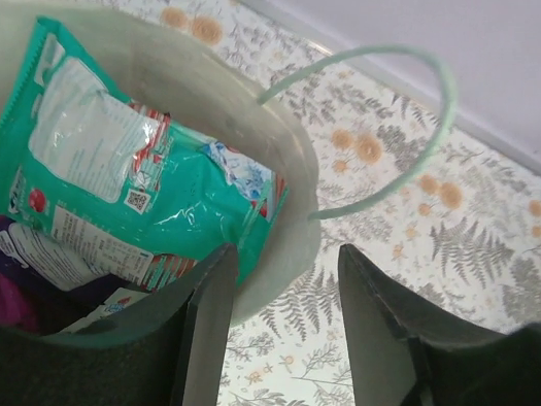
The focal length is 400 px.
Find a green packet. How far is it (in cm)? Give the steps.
Location: (95, 169)
Opposite edges: (1, 117), (274, 219)
Apparent size = √((274 - 1)² + (219 - 117)²) = 291 px
Physical size ≈ 14.8 cm
Distance from the camera = focal length · physical size / apparent size = 400 · 14.8 / 291 = 20.3 cm
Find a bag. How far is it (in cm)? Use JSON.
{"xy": [160, 66], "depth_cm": 22.3}
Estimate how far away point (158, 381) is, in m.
0.067
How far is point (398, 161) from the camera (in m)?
0.564
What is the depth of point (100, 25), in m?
0.202
